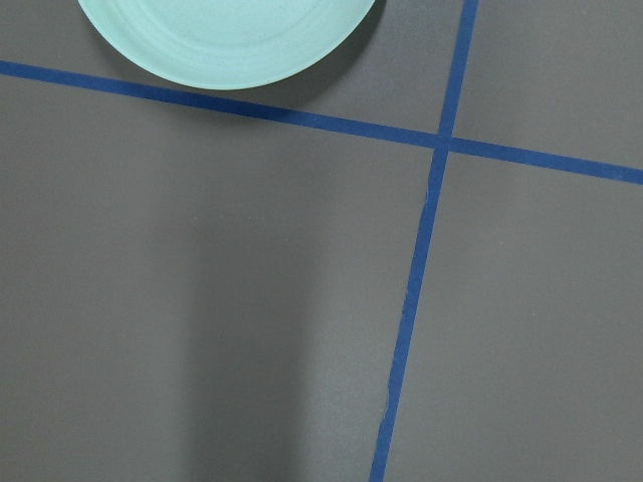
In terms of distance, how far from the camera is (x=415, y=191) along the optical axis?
1.099 feet

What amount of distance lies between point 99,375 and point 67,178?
0.153 metres

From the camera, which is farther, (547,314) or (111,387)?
(111,387)

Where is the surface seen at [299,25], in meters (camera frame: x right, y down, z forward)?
(-0.015, -0.150, 0.324)

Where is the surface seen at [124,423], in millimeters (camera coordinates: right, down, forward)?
(-153, 143, 359)

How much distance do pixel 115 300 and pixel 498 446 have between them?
1.010 ft

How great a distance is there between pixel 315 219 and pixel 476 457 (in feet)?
0.700

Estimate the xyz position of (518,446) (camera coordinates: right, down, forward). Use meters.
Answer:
(0.145, 0.153, 0.341)

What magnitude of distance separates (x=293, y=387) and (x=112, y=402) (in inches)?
5.61

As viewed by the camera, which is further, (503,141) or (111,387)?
(111,387)

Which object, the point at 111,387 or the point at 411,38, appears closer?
the point at 411,38

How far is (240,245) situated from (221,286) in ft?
0.113

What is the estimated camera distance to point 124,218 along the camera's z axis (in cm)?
34.9

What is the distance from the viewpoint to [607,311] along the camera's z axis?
1.088 feet

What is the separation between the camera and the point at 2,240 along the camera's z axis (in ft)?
1.169

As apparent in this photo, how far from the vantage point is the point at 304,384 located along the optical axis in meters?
0.348

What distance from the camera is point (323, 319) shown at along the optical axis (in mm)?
345

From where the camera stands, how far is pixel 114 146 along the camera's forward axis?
34.7 centimetres

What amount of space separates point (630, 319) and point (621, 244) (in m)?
0.055

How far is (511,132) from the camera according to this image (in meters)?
0.328

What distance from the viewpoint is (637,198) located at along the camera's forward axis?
0.326 m
